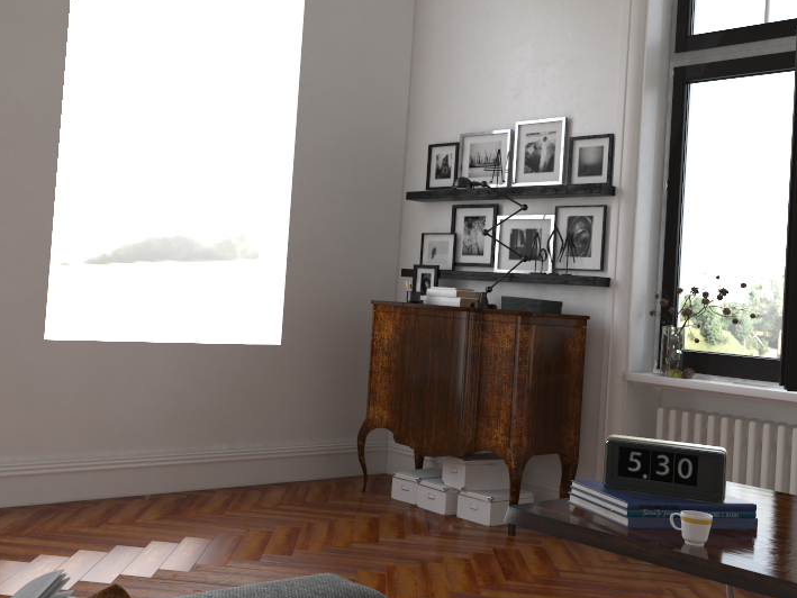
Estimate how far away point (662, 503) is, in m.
2.421
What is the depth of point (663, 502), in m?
2.421
